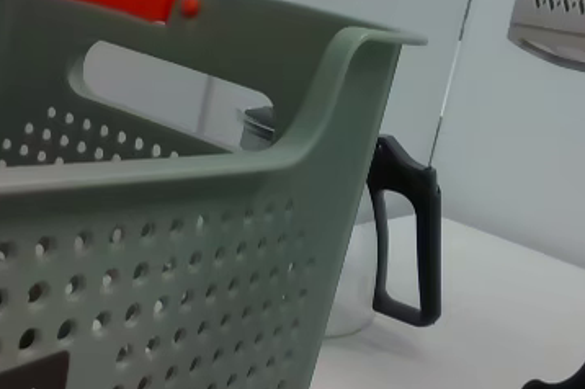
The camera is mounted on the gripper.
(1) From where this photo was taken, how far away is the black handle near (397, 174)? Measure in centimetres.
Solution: ~56.4 cm
